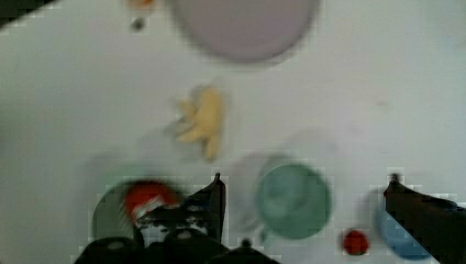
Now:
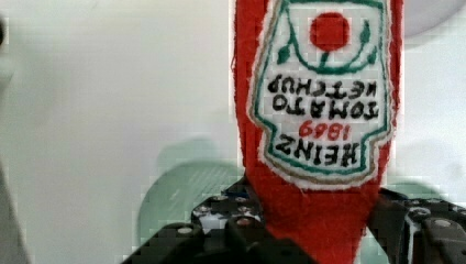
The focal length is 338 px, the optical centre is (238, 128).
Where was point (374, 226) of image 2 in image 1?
on the gripper
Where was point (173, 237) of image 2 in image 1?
on the gripper
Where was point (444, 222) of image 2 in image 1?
on the gripper
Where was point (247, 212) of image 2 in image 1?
on the gripper
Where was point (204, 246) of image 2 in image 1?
on the gripper
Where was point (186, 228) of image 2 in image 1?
on the gripper
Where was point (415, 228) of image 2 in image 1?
on the gripper
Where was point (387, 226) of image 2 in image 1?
on the gripper
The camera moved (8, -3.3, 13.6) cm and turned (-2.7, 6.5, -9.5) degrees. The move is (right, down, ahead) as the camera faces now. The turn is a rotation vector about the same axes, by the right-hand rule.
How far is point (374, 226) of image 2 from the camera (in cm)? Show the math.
Same point in image 1: it moves with the camera, so can't triangulate
Depth ≈ 14.5 cm
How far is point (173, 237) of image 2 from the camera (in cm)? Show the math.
Same point in image 1: it moves with the camera, so can't triangulate
Depth ≈ 10.0 cm
